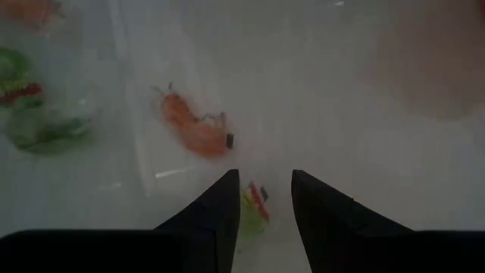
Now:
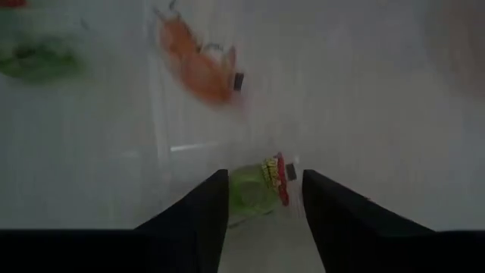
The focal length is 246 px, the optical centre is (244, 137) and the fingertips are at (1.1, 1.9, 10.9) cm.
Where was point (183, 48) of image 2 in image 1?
[182, 118]
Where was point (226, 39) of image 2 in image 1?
[218, 107]
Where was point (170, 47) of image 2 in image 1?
[170, 117]
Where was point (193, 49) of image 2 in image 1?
[191, 119]
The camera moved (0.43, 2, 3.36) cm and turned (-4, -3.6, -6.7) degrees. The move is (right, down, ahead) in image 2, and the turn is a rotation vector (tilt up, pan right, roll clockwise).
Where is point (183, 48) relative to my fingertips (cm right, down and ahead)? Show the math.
Match in image 1: (182, 118)
Lens distortion: small
Without the rotation = (182, 118) rotated by (4, 3.6, 6.7) degrees = (201, 95)
Shift in y = 95 - 48 = 47 px
Pixels from centre = 95 - 137 = -42 px
Depth = (focal length × move down - pixels from centre × move ahead) / shift = (246 × 2 - (-42) × 3.36) / 47 = (492 - (-141.12)) / 47 = 633.12 / 47 = 13.5 cm
Right of the camera = (x - centre x) × depth / focal length = (183 - 244) × 13.5 / 246 = -3.3 cm
Down from the camera = (y - centre y) × depth / focal length = (48 - 137) × 13.5 / 246 = -4.9 cm
From the fingertips = (right, down, depth) - fingertips = (-3.3, -4.9, 13.5) - (1.1, 1.9, 10.9) = (-4.4, -6.8, 2.6) cm
If I closed now, would that point be between the fingertips? no
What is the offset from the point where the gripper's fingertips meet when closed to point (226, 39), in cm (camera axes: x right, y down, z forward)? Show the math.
Match in image 1: (218, 107)
Lens distortion: small
Without the rotation = (218, 107) rotated by (4, 3.6, 6.7) degrees = (238, 88)
Shift in y = 88 - 39 = 49 px
Pixels from centre = 88 - 137 = -49 px
Depth = (focal length × move down - pixels from centre × move ahead) / shift = (246 × 2 - (-49) × 3.36) / 49 = (492 - (-164.64)) / 49 = 656.64 / 49 = 13.4 cm
Right of the camera = (x - centre x) × depth / focal length = (226 - 244) × 13.4 / 246 = -1.0 cm
Down from the camera = (y - centre y) × depth / focal length = (39 - 137) × 13.4 / 246 = -5.3 cm
From the fingertips = (right, down, depth) - fingertips = (-1.0, -5.3, 13.4) - (1.1, 1.9, 10.9) = (-2.1, -7.2, 2.5) cm
If I closed now, would that point be between the fingertips? no
